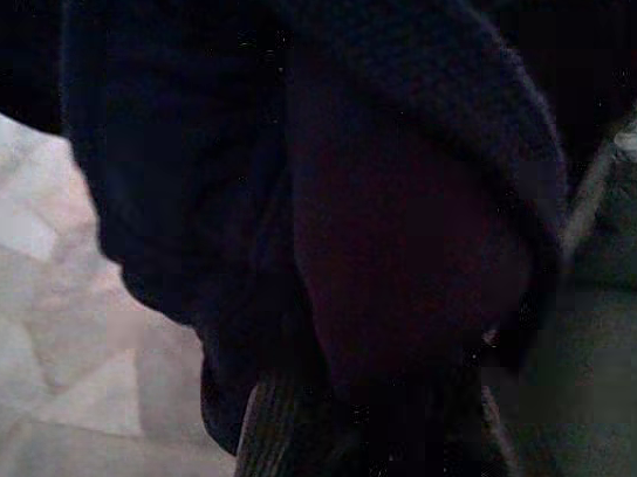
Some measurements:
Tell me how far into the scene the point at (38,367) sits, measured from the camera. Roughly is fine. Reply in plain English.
Looking through the camera, the point at (38,367) is about 0.81 metres away.
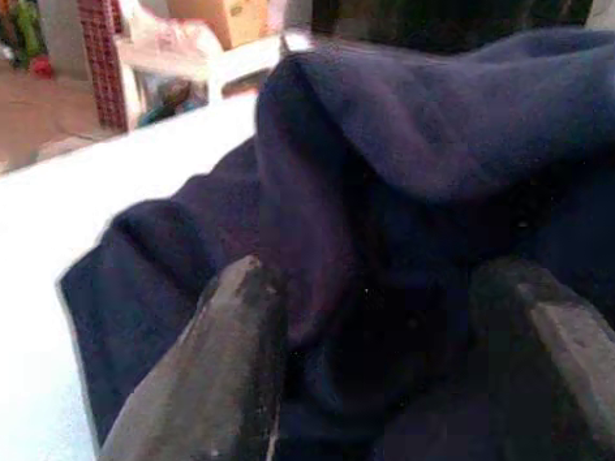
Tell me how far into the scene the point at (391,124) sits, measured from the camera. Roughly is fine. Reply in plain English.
Looking through the camera, the point at (391,124) is about 0.11 metres away.
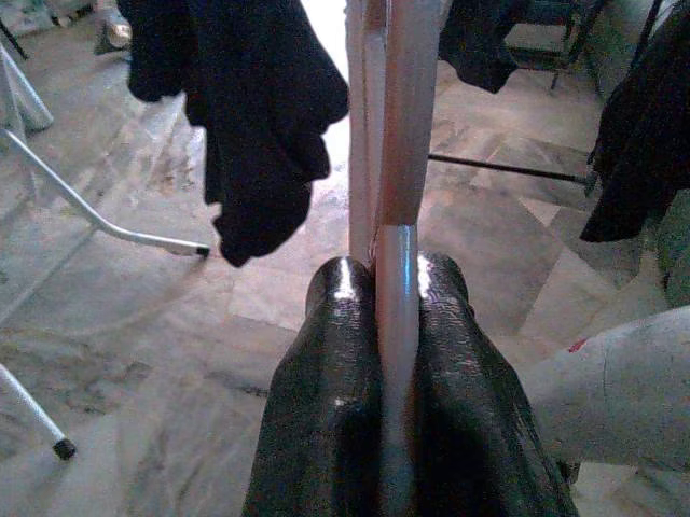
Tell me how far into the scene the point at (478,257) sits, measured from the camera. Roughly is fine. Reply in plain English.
Looking through the camera, the point at (478,257) is about 1.12 metres away.
